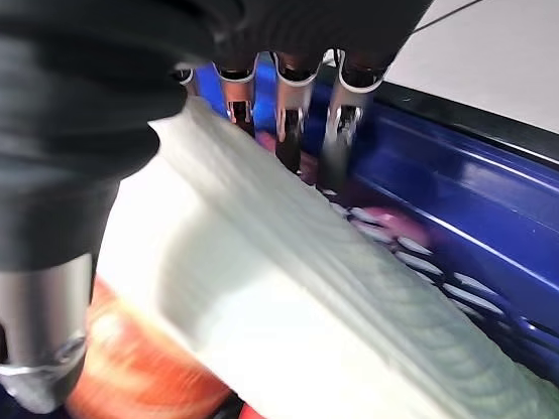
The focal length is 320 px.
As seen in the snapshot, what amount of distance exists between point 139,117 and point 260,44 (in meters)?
0.036

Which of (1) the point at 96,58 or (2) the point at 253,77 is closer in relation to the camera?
(1) the point at 96,58

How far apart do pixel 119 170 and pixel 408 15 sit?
7.0cm

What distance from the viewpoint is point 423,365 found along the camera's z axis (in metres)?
0.104

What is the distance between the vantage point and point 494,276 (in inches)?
5.21

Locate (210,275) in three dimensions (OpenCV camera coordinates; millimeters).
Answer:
(-21, 20, 94)

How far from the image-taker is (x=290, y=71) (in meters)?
0.113

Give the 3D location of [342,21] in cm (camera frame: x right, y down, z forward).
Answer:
(1.4, -4.2, 7.4)

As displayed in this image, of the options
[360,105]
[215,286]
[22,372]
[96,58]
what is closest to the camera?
[96,58]

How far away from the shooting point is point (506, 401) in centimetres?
11.3

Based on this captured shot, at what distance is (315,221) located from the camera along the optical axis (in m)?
0.104

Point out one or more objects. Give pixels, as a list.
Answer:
- napa cabbage (287,306)

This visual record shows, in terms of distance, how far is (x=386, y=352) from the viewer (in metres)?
0.101

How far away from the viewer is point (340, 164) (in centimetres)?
14.3

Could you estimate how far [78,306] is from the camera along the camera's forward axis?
0.071 metres

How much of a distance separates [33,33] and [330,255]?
8.7 cm

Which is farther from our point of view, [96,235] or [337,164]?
[337,164]

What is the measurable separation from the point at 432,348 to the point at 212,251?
0.262 ft
